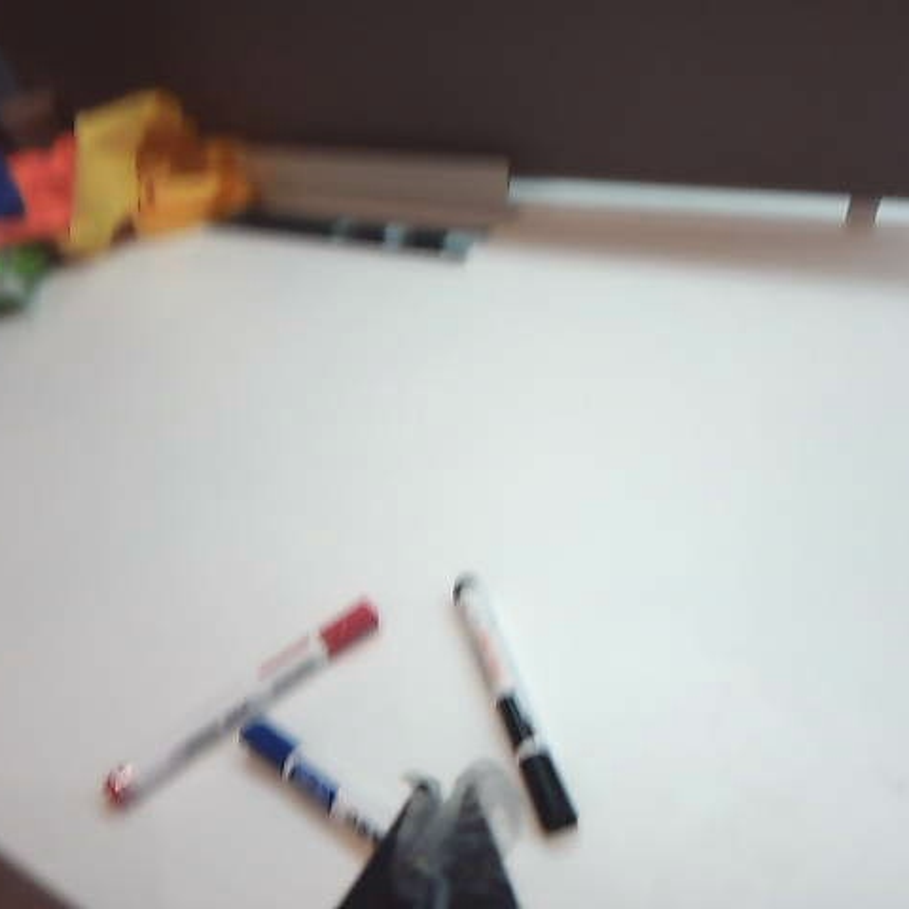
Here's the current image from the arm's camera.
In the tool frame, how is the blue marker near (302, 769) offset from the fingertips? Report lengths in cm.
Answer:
9.4 cm to the left, 23.2 cm down, 18.4 cm forward
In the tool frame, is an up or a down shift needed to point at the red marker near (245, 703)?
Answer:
down
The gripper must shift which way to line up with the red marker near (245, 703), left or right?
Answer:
left
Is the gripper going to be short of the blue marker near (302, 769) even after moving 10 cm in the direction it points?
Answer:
yep
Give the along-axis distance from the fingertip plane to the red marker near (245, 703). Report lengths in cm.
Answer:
22.3 cm
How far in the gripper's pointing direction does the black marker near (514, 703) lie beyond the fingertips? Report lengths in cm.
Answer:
20.9 cm
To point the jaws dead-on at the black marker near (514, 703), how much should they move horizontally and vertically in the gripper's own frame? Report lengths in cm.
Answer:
0.3 cm to the left, 21.7 cm down
